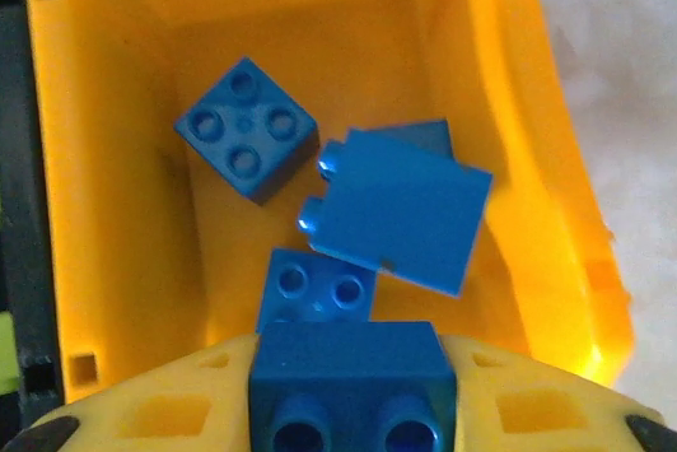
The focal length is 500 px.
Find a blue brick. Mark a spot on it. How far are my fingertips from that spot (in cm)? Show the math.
Where the fingertips would meet: pixel (339, 364), depth ~ 9.3 cm
Blue brick: pixel (247, 127), depth ~ 15.0 cm
Ahead = object depth - fingertip depth = 15.0 - 9.3 = 5.7 cm
Right of the fingertips ~ -2.7 cm
Down from the fingertips ~ -4.9 cm
Distance = sqrt(ahead**2 + right**2 + down**2) = sqrt(5.7**2 + (-2.7)**2 + (-4.9)**2) = 8.0 cm
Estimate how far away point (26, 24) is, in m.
0.12
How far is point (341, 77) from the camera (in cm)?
19.3
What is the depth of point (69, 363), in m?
0.10
